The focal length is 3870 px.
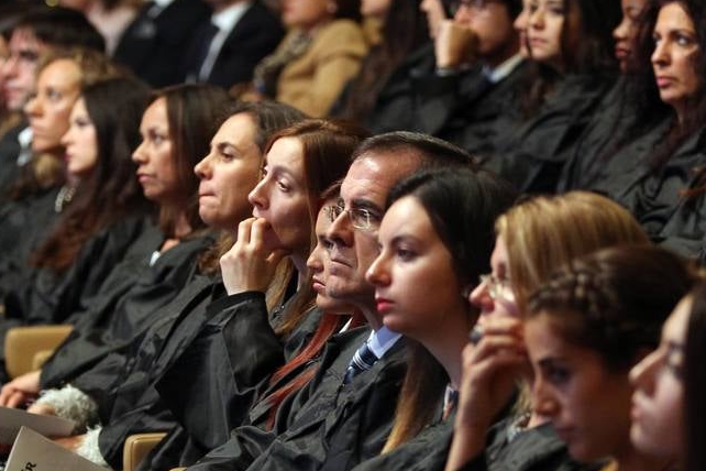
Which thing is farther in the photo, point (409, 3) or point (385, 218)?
point (409, 3)

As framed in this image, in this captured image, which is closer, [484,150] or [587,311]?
[587,311]

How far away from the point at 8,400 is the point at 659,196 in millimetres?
1582

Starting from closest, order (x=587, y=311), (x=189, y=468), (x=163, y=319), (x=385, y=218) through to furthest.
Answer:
(x=587, y=311) < (x=385, y=218) < (x=189, y=468) < (x=163, y=319)

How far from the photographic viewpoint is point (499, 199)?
5.44 m

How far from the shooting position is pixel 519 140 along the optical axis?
10.3m

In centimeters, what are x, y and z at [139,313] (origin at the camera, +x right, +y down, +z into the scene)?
(-50, 18, 895)

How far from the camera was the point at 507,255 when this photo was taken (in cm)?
481

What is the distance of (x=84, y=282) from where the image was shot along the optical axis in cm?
1006

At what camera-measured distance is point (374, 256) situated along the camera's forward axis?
6.07m

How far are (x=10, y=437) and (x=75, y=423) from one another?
697mm

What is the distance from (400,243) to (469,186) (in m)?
0.13

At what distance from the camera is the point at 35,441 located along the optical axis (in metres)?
6.53

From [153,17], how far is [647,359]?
34.0 ft

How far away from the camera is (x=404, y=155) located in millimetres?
6203

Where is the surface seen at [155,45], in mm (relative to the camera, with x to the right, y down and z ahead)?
(-729, -701, 14300)

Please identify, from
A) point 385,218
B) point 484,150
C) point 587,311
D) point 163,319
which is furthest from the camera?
point 484,150

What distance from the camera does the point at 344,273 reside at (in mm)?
6164

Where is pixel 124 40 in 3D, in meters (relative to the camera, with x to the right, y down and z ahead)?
(-0.85, -0.73, 14.43)

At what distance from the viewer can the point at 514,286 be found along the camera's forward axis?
15.7 feet

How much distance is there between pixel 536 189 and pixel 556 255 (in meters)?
5.45

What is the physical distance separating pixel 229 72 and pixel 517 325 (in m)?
8.98

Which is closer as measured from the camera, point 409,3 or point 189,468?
point 189,468
